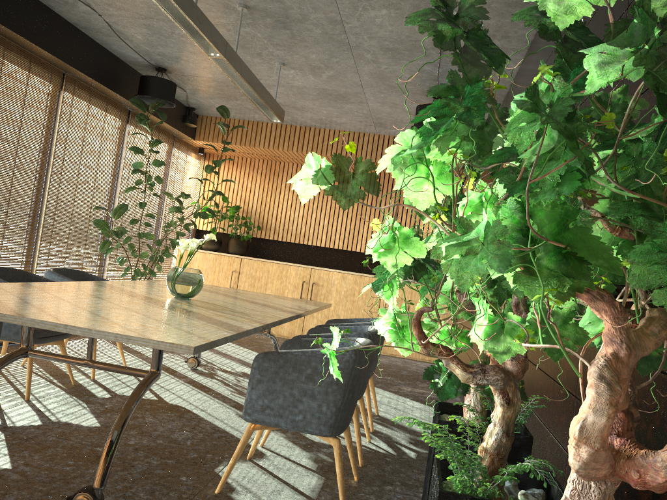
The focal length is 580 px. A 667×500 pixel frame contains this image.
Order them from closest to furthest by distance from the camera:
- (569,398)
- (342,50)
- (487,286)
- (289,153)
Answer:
(487,286) < (569,398) < (342,50) < (289,153)

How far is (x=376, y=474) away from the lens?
3.91m

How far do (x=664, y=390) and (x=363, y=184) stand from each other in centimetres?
113

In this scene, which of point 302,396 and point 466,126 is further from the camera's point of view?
point 302,396

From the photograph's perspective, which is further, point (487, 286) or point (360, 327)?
point (360, 327)

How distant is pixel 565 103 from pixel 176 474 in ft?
11.0

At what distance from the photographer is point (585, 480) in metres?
0.75

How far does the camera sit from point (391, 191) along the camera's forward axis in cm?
1039

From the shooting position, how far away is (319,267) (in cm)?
970

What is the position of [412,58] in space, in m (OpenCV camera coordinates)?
(0.78, -1.90, 5.71)

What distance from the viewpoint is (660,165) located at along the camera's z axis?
38.0 inches

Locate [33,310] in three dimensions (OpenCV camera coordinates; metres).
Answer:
(-1.49, 0.30, 2.87)

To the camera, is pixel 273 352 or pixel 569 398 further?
pixel 273 352

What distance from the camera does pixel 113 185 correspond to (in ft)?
25.6

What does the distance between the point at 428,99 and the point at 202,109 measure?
3.94 metres

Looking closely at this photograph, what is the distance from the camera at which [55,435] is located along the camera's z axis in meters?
3.77

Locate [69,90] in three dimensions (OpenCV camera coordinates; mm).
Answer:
(-3027, -1825, 6619)

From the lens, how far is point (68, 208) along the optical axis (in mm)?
6899

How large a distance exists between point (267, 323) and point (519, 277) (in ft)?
9.85

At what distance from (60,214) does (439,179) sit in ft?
22.2

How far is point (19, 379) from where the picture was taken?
4.95 m

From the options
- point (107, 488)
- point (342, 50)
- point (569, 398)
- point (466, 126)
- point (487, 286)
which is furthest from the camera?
point (342, 50)

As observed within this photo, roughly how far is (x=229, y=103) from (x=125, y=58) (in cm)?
181
